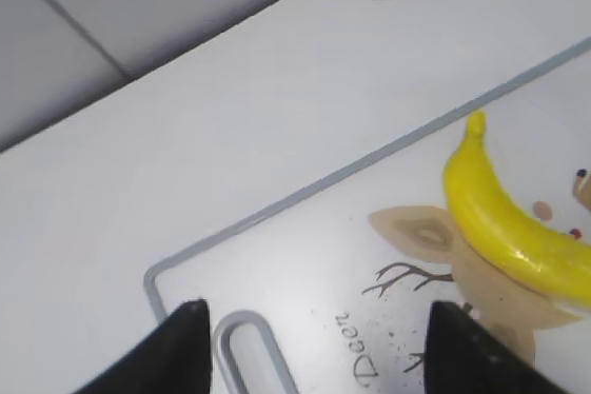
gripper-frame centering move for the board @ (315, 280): 0.1 inches right and 3.8 inches down
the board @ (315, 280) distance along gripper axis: 8.0 inches
